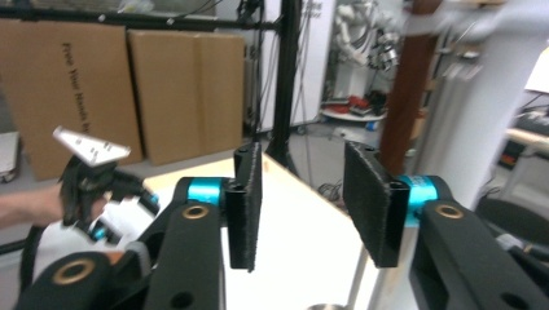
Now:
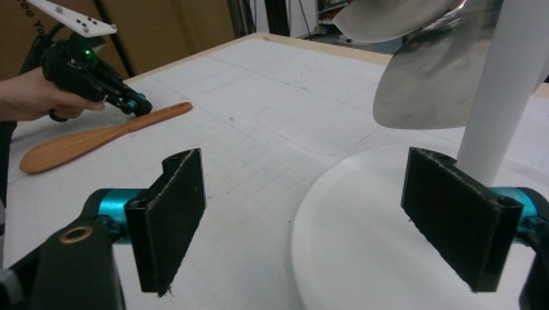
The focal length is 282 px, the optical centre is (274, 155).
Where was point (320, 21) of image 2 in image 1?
[321, 110]
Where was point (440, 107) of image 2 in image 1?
out of view
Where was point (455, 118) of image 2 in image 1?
out of view
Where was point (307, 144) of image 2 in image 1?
out of view
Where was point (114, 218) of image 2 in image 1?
on the gripper
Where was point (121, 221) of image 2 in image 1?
on the gripper
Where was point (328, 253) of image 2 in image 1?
out of view
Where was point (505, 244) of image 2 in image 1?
on the gripper
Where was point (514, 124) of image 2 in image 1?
out of view
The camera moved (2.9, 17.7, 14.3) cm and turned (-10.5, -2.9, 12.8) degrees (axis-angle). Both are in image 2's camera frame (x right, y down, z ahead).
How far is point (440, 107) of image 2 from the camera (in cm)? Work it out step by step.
In image 1: out of view, so can't triangulate
Depth by eye ≈ 18.2 cm
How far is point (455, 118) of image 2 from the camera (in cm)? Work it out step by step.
In image 1: out of view, so can't triangulate
Depth by eye ≈ 18.9 cm
